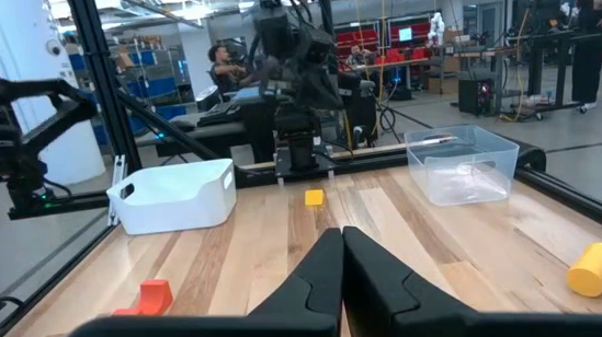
how much to nudge the hand left or right for the orange block at pixel x=155, y=290
(Unit: metres) Use signs: + is left.
+0.182

how much to nudge the hand left or right for the yellow cylinder block at pixel x=591, y=272
(Unit: metres) Use signs: + is left.
-0.254

My camera shows the yellow cylinder block at pixel x=591, y=272; should I move up or down in this frame to point straight at it?
down

How far should I advance the hand so its fingertips are level with the orange block at pixel x=155, y=290? (Unit: metres)
0.230

